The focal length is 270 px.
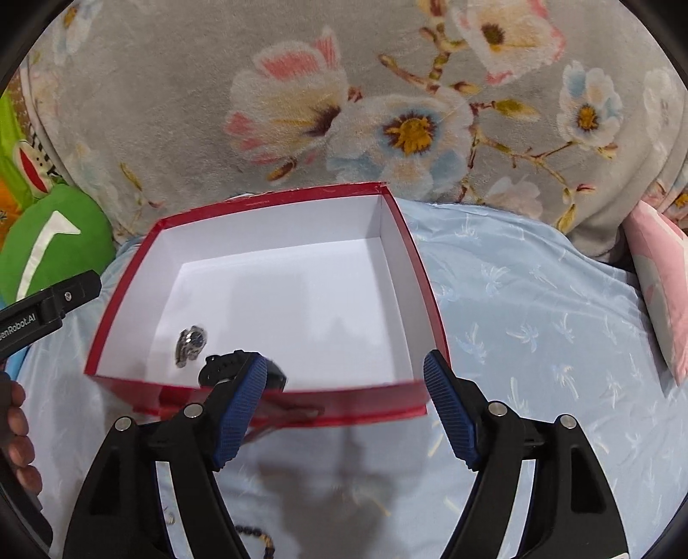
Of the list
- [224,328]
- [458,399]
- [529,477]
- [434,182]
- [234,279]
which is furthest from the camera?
[434,182]

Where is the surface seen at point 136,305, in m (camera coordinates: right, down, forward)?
(-0.260, 0.020, 0.257)

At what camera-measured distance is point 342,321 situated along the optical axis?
0.950 ft

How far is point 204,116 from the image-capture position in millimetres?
277

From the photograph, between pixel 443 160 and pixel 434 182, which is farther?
pixel 434 182

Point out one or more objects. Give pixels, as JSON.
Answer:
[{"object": "dark beaded string", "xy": [259, 534]}, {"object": "pink pillow", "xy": [662, 293]}]

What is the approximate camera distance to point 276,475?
0.605 feet

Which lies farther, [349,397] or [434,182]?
[434,182]

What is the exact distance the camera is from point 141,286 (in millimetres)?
270

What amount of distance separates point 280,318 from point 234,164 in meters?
0.254

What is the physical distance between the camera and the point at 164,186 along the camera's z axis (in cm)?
36.4

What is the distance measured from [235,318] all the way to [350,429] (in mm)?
184

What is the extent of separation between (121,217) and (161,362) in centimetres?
38.1

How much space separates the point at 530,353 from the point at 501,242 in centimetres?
17.0

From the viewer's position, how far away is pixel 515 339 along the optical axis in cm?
27.4

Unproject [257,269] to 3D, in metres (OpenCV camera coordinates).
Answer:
(-0.120, -0.026, 0.350)

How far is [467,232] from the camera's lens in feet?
1.160

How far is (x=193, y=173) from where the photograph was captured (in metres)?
0.357
